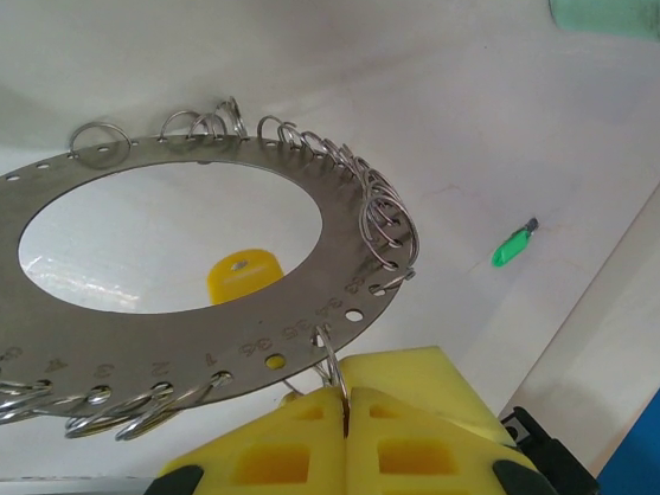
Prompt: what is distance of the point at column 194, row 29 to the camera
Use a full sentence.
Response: In this image, the depth of the point at column 194, row 29 is roughly 0.185 m.

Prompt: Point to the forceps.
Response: No forceps in view, so I can't say.

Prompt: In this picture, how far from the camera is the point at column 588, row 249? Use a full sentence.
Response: The point at column 588, row 249 has a depth from the camera of 0.573 m.

